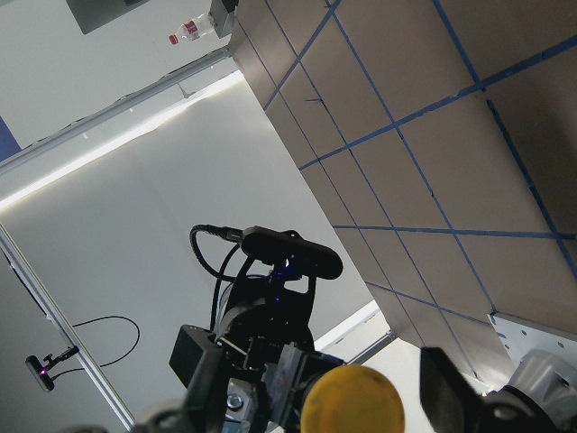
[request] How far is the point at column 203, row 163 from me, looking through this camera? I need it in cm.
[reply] 239.1
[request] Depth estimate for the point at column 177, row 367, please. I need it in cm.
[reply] 26.8
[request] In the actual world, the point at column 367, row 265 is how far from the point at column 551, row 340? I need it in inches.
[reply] 28.4
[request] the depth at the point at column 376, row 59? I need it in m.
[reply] 0.734
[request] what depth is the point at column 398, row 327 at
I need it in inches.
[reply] 58.4
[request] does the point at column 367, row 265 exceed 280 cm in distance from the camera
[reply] no
